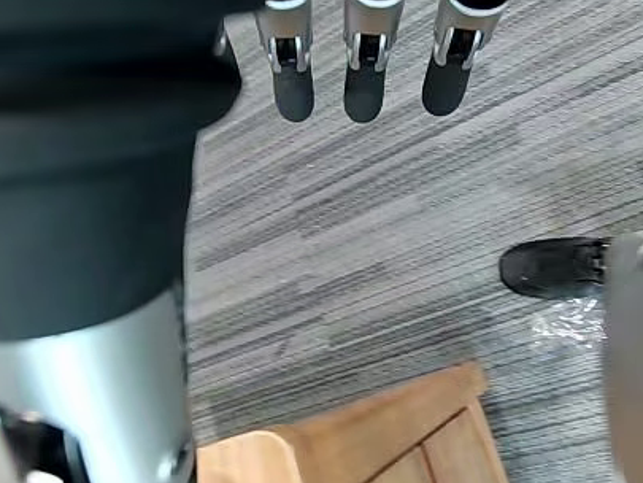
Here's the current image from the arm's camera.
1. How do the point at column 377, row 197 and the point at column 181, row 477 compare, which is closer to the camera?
The point at column 181, row 477
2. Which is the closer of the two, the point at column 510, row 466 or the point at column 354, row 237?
The point at column 510, row 466
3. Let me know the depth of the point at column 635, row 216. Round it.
21 in
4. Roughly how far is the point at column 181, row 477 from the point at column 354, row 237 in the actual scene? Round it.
25 in
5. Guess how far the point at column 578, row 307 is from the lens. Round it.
22 in
